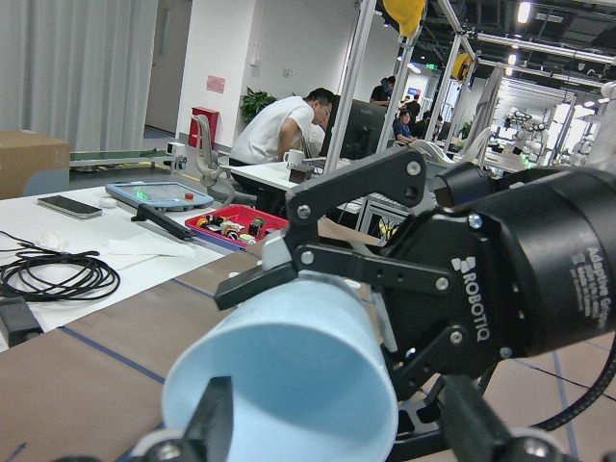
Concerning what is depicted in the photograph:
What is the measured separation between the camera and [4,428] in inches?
18.13

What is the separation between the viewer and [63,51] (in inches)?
139.51

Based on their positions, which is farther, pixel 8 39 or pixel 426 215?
pixel 8 39

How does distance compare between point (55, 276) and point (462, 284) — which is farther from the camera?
point (55, 276)

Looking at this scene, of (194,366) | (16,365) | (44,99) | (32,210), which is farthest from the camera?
(44,99)

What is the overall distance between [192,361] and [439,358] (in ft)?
0.338

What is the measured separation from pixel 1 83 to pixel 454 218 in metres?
3.964

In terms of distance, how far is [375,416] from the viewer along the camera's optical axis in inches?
6.99

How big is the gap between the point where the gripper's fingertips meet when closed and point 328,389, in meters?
0.059

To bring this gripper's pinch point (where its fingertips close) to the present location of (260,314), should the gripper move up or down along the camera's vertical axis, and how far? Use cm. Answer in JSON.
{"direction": "up", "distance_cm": 2.9}

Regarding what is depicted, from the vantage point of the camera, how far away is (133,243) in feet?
3.734

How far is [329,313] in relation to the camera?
0.168 meters

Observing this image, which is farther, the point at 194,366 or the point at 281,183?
the point at 281,183

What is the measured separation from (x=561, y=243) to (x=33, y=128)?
163.69 inches

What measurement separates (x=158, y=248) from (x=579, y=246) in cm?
108.8

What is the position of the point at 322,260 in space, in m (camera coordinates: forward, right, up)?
(0.184, 0.005, -0.011)

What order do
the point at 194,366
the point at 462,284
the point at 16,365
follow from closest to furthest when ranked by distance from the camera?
1. the point at 194,366
2. the point at 462,284
3. the point at 16,365

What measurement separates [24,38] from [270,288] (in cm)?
399.7

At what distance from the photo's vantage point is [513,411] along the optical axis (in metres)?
0.701

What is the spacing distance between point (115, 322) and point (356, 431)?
58.8cm

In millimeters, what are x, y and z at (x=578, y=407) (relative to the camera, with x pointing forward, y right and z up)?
(252, 152, -99)

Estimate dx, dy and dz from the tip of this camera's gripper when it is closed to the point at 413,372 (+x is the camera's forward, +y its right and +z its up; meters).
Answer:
(0.033, 0.032, -0.003)

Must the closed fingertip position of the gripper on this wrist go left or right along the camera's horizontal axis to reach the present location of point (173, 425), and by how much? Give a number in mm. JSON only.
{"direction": "left", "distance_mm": 60}

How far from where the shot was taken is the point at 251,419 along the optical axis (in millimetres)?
202

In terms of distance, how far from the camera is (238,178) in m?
2.290

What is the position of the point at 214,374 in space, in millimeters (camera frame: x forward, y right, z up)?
(187, -40, -60)

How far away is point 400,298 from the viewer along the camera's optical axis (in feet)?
0.633
